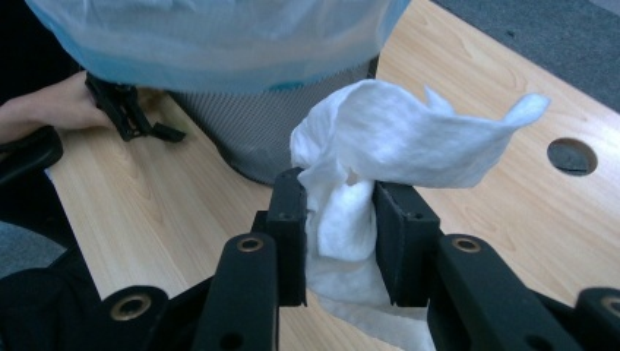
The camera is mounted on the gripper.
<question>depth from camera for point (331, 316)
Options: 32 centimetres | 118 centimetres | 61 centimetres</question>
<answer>32 centimetres</answer>
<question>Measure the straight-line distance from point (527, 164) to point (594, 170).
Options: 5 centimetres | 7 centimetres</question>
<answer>7 centimetres</answer>
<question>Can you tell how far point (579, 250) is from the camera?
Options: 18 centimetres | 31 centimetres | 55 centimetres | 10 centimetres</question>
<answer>31 centimetres</answer>
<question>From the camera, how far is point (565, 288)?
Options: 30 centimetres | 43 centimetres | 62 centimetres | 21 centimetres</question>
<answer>30 centimetres</answer>
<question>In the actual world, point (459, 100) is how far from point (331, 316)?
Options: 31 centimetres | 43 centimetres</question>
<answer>31 centimetres</answer>
